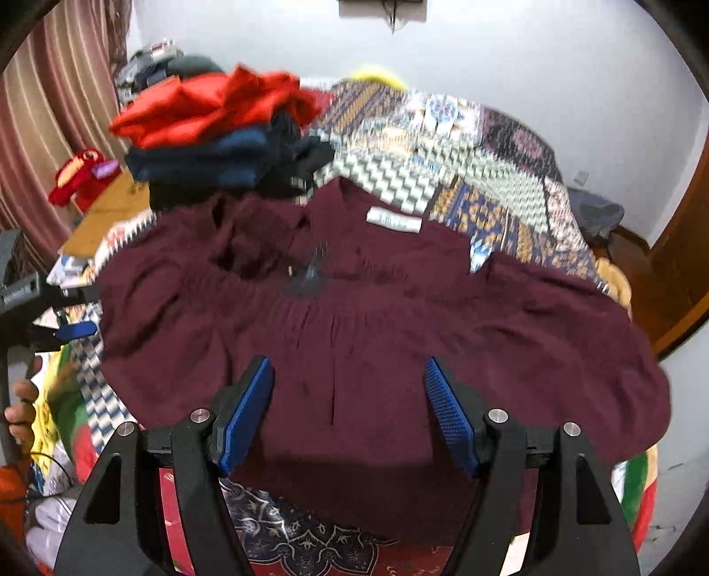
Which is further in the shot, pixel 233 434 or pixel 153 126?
pixel 153 126

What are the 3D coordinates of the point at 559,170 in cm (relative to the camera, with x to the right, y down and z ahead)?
(54.4, -31.3, 48.4)

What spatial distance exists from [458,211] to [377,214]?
124 millimetres

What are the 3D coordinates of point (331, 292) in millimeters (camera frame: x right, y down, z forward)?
(-13, -1, 243)

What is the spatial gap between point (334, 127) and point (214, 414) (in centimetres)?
58.6

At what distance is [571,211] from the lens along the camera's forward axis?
0.420 m

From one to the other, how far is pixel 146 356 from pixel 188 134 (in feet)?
0.781

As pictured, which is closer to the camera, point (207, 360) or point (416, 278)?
point (207, 360)

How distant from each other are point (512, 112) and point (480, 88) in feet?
0.677

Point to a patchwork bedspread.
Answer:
(465, 177)

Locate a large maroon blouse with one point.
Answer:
(377, 336)

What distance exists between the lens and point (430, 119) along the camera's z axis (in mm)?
505

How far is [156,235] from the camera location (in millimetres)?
279

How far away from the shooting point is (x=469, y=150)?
46.6cm

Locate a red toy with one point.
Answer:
(82,175)

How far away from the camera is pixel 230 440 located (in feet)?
0.211

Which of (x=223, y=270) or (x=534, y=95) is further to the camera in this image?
(x=534, y=95)

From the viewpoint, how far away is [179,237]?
27.1 centimetres

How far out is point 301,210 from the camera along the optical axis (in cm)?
28.5

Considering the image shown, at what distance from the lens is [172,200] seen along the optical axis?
33.3 cm
